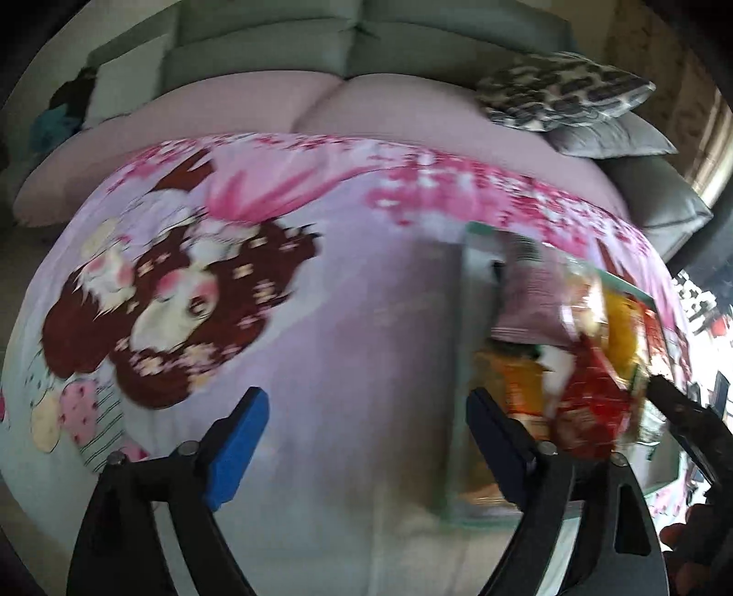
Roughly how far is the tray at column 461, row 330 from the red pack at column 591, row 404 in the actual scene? Just about 11.1 cm.
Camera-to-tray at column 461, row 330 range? The camera is 20.3 cm from the tray at column 461, row 330.
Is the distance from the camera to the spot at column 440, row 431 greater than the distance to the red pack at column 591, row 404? yes
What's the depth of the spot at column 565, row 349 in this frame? 14.9 cm.
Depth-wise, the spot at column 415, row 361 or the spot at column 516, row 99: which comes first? The spot at column 415, row 361 is closer.
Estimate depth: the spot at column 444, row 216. Depth: 27.1 cm.
